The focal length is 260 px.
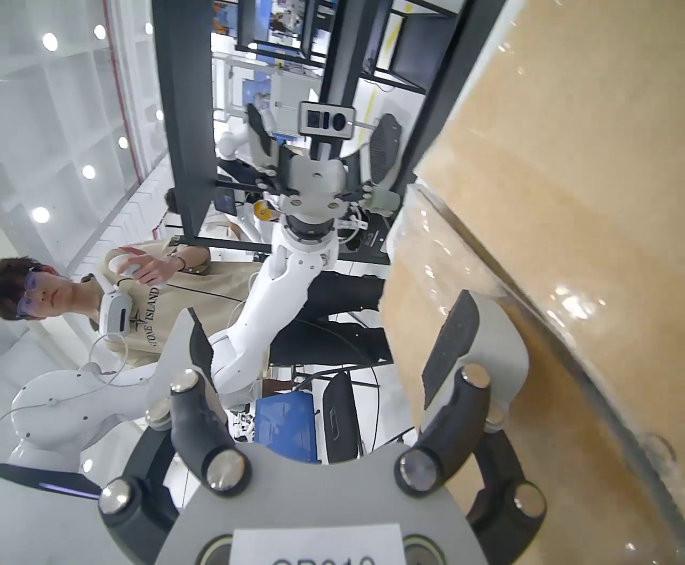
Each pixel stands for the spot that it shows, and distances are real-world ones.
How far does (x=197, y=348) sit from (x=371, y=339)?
91.9 centimetres

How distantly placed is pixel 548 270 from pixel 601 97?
0.064 m

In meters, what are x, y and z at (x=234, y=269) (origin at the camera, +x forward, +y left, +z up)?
(0.900, 0.359, 0.036)

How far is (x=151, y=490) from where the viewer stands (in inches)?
2.45

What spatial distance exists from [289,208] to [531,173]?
0.224 meters

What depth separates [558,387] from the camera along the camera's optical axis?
3.80 inches

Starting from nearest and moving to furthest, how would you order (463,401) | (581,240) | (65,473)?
(463,401)
(581,240)
(65,473)

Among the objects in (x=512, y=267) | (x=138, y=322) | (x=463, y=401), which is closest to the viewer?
(x=463, y=401)

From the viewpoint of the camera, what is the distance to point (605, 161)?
8.0 centimetres

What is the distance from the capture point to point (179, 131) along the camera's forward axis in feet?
1.575

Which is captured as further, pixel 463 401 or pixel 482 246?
pixel 482 246

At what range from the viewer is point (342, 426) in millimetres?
1143

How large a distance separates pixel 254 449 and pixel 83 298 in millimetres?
1041

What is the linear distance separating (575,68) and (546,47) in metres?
0.020

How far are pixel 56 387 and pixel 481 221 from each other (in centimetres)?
55.9

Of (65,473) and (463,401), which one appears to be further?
(65,473)

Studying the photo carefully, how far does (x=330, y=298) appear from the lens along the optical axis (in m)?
0.882

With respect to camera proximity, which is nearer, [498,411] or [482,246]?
[498,411]

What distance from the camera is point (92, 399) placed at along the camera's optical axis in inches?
14.54

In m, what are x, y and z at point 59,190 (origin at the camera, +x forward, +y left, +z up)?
(3.916, 4.570, 1.514)

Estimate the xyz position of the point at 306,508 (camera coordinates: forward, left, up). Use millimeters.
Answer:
(52, 6, -46)

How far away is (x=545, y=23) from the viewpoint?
3.79 inches

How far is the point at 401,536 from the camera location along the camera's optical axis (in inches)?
1.87
